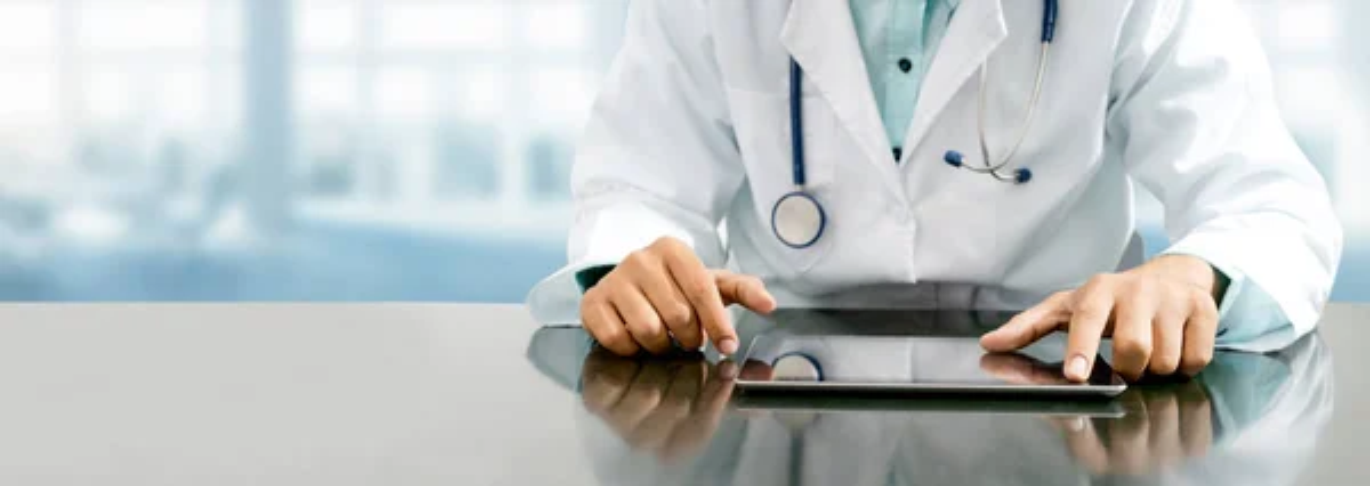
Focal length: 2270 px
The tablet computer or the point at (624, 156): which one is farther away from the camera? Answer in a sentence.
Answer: Between the tablet computer and the point at (624, 156), the one lying at greater depth is the point at (624, 156).
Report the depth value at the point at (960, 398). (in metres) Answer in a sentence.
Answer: The depth of the point at (960, 398) is 1.35 m.
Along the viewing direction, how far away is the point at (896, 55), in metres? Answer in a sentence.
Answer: The z-distance from the camera to the point at (896, 55) is 1.97 m.
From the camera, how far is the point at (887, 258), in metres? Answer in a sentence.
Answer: The point at (887, 258) lies at roughly 1.97 m from the camera.
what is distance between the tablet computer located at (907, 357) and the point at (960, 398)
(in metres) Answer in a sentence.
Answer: The estimated distance from the point at (960, 398) to the tablet computer located at (907, 357) is 0.11 m.
